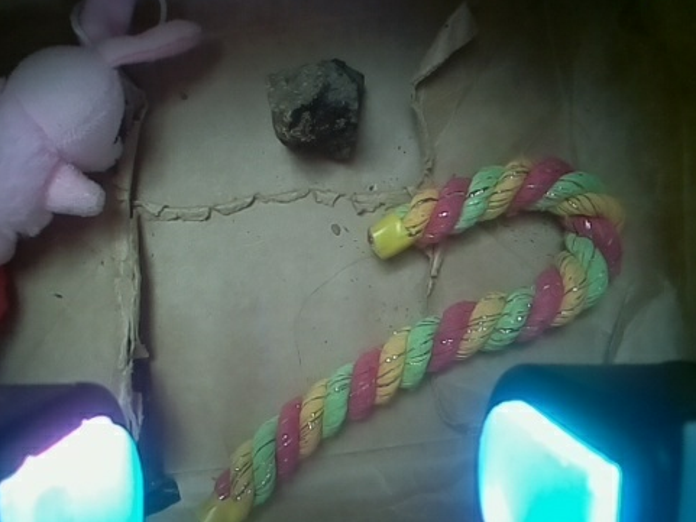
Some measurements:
I need to know if the spot at [420, 10] is closer than 5.2 inches to the camera. Return a boolean. False
Camera distance of the spot at [321, 5]? No need to be exact. 7 inches
Camera distance of the spot at [599, 25]? No need to be exact. 6 inches
Could you estimate how far the spot at [374, 359] is from the camera? No need to be exact. 7 inches
Camera-to-spot at [213, 3] range? No need to be exact. 7 inches
How far does the camera sit from the spot at [162, 230]? No need to be exact. 7 inches
i need the depth for the spot at [181, 184]
No need to be exact. 7 inches
